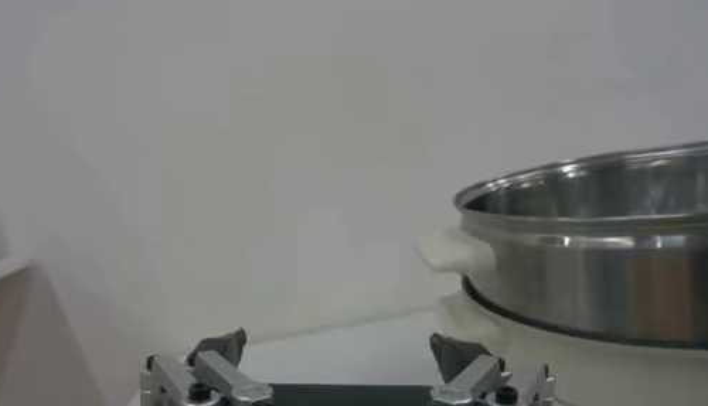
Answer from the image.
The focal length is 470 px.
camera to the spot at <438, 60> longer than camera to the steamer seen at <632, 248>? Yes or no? Yes.
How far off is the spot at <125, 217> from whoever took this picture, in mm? 678 mm.
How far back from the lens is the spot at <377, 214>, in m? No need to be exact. 0.70 m.
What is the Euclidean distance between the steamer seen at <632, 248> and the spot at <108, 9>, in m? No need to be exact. 0.68 m.
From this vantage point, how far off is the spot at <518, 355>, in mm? 347 mm.
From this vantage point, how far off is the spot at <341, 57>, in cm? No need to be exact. 67 cm.
